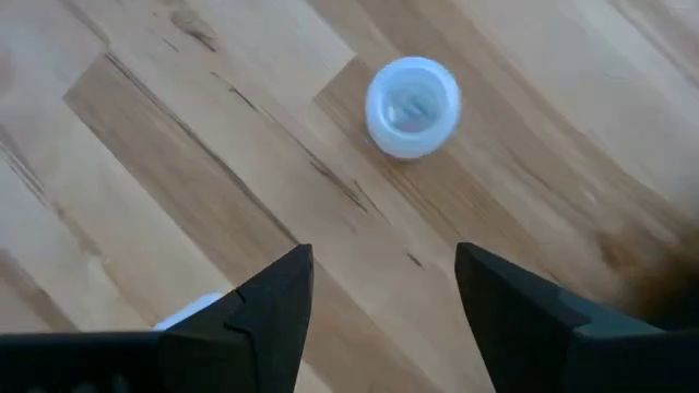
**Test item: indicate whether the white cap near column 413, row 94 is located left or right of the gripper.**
The white cap near column 413, row 94? right.

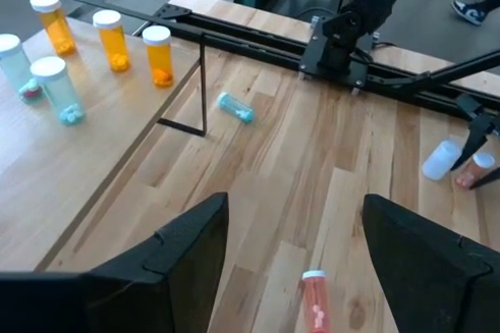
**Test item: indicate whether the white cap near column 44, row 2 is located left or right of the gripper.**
The white cap near column 44, row 2? left.

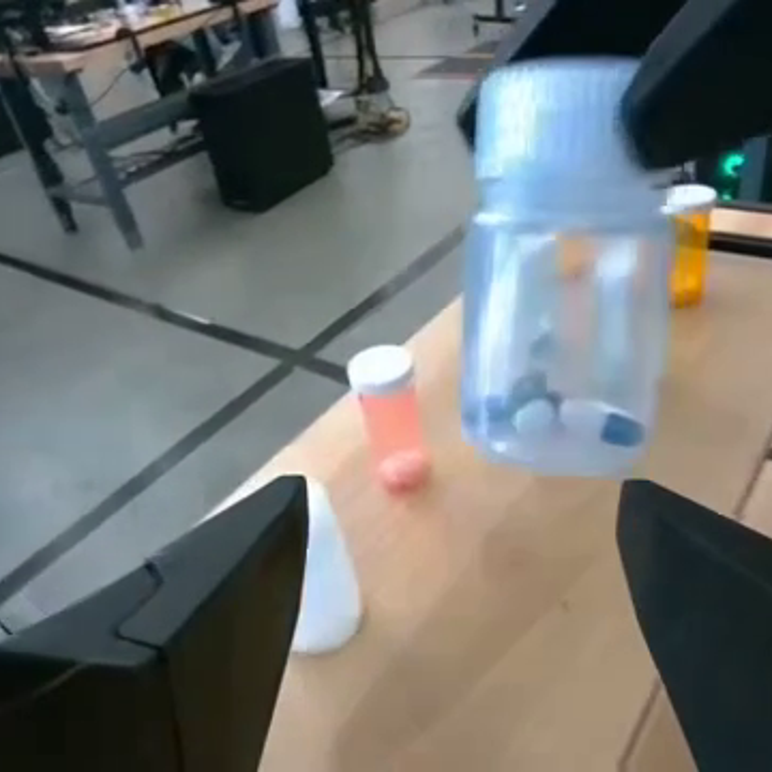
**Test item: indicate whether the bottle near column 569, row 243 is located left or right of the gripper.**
The bottle near column 569, row 243? right.

